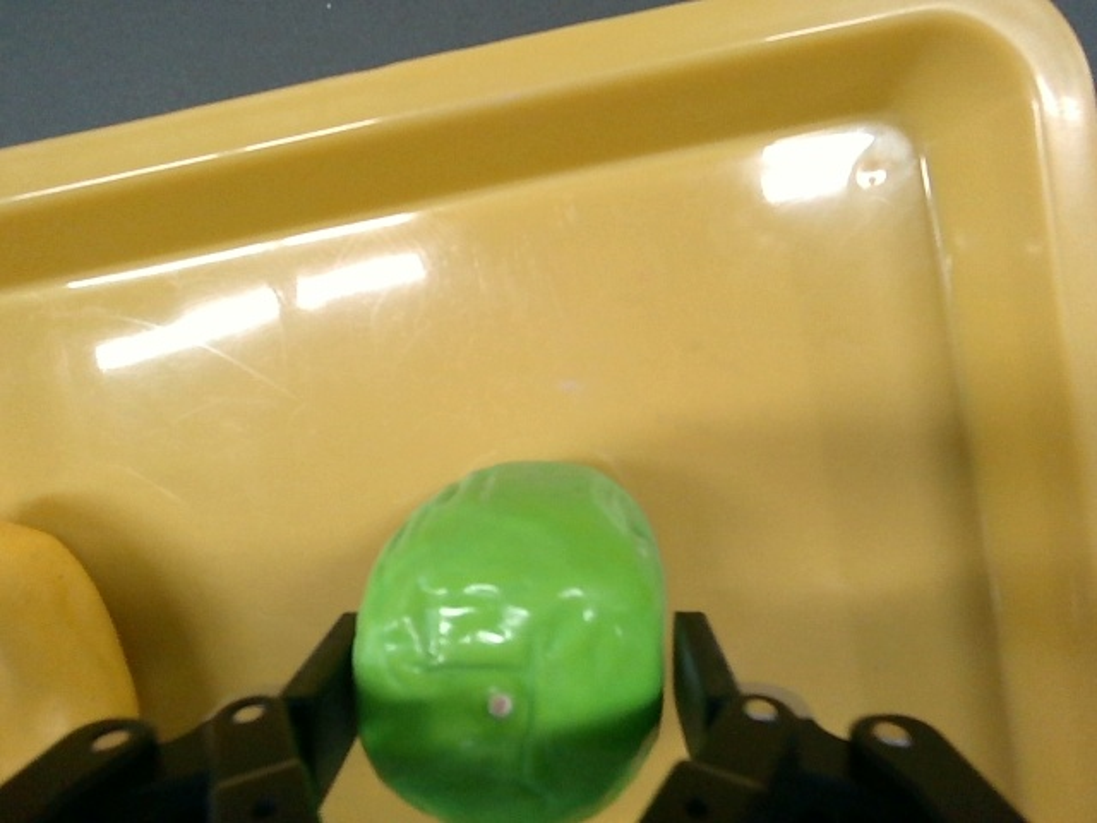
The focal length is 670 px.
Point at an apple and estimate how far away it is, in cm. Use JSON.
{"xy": [509, 640], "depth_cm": 11.7}
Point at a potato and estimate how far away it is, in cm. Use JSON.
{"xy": [52, 636], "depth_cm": 15.4}
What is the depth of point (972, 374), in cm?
17.5
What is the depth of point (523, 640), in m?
0.118
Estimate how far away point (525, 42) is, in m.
0.152
